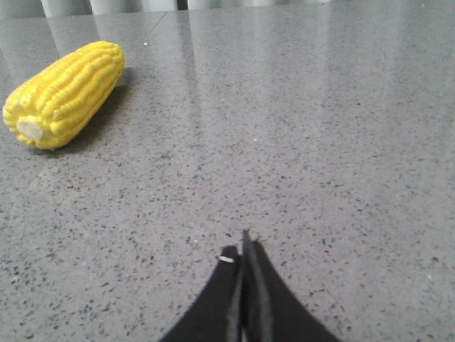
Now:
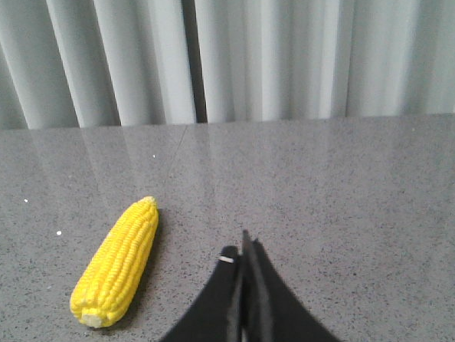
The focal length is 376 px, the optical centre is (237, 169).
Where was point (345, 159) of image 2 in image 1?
[346, 27]
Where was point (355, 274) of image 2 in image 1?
[358, 103]
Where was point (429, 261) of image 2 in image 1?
[447, 90]
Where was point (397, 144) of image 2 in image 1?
[405, 15]
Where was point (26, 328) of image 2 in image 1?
out of view
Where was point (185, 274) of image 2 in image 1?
[155, 111]
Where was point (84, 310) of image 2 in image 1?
[20, 117]
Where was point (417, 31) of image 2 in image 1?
out of view
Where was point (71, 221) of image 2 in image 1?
[24, 77]
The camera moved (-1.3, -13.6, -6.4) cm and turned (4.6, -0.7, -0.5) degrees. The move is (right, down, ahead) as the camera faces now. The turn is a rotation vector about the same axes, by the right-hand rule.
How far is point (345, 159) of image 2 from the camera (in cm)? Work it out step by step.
In image 1: (346, 27)
Lens distortion: small
Without the rotation = (346, 27) rotated by (-4.6, 0.7, 0.5) degrees = (349, 61)
Shift in y = 61 − 159 = -98 px
Pixels from centre = 61 − 169 = -108 px
Depth = (focal length × move down − pixels from centre × move ahead) / shift = (376 × (-13.6) − (-108) × (-6.4)) / (-98) = (-5113.6 − 691.2) / (-98) = -5804.8 / (-98) = 59.2 cm
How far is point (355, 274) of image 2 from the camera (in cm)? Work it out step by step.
In image 1: (358, 103)
Lens distortion: small
Without the rotation = (358, 103) rotated by (-4.6, 0.7, 0.5) degrees = (362, 135)
Shift in y = 135 − 274 = -139 px
Pixels from centre = 135 − 169 = -34 px
Depth = (focal length × move down − pixels from centre × move ahead) / shift = (376 × (-13.6) − (-34) × (-6.4)) / (-139) = (-5113.6 − 217.6) / (-139) = -5331.2 / (-139) = 38.4 cm
